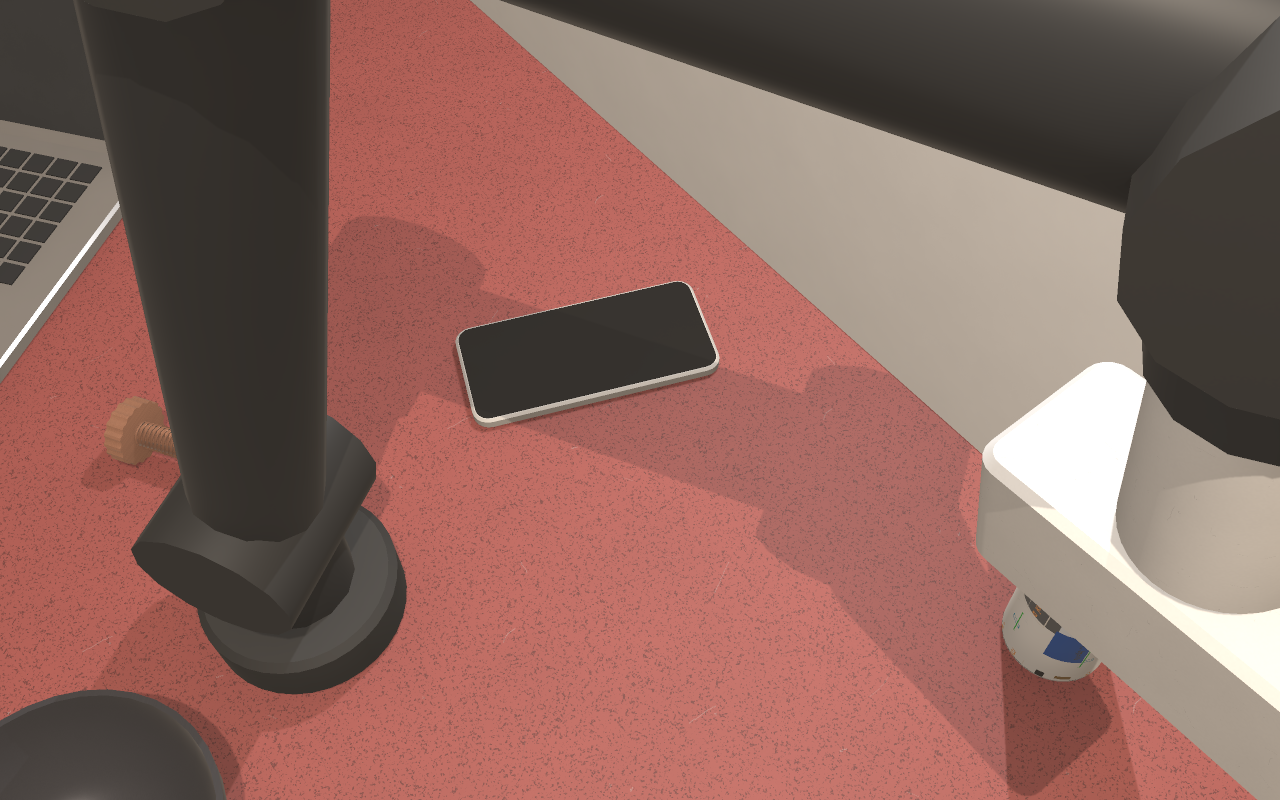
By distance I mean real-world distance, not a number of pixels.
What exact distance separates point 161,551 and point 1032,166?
429 mm

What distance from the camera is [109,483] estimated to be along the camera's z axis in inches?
27.38

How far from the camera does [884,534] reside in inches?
26.17

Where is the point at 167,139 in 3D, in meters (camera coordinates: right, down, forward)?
(-0.119, -0.066, 0.301)

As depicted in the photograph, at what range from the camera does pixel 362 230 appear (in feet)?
2.649

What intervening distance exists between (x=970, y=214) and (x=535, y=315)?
0.315 metres

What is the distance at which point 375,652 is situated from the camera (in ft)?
2.033

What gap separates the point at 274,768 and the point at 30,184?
0.466 meters

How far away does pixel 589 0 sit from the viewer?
0.222 m

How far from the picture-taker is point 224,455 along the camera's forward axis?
17.73 inches

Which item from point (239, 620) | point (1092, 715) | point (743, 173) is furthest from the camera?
point (743, 173)

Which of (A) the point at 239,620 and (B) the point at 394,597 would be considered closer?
(A) the point at 239,620

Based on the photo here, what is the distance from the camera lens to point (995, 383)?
2.986ft

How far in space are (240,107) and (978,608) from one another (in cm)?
47.9

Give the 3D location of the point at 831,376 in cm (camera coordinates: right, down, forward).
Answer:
(11.7, -1.4, 72.8)

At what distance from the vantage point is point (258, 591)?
1.709 ft

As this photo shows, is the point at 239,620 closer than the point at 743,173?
Yes
